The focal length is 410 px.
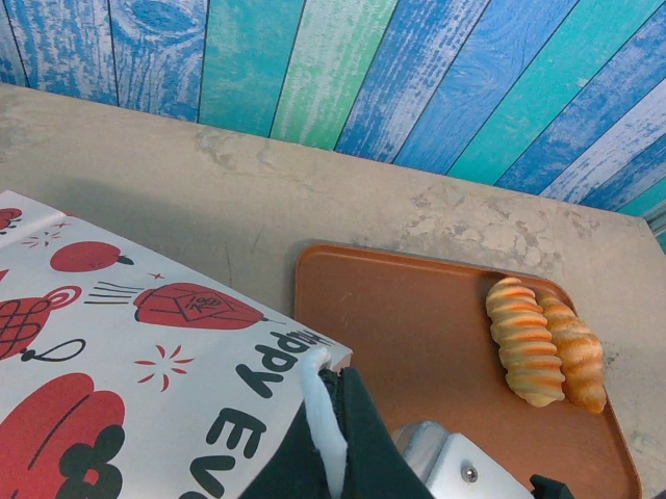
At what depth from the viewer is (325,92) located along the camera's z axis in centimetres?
51.0

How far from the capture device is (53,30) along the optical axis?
423mm

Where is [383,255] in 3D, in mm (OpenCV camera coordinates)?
(57, 6, 478)

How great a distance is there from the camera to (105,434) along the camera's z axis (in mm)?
132

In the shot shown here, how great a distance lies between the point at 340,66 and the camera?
0.484 meters

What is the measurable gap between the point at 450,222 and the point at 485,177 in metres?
0.151

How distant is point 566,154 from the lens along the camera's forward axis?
0.632 meters

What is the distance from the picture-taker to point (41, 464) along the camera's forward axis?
12.5 cm

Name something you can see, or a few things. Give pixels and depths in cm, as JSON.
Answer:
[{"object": "flat brown tray", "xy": [416, 333], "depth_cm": 44.5}]

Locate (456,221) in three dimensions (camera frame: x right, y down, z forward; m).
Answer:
(0.170, -0.039, 0.569)

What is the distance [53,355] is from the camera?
157 millimetres

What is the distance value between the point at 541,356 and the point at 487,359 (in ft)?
0.184

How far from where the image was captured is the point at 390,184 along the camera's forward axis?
0.566 metres

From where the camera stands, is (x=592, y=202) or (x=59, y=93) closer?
(x=59, y=93)

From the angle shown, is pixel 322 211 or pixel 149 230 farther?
pixel 322 211

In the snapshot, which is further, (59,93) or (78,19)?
(59,93)

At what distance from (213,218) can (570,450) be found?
0.458 metres

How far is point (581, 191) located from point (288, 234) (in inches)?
21.69
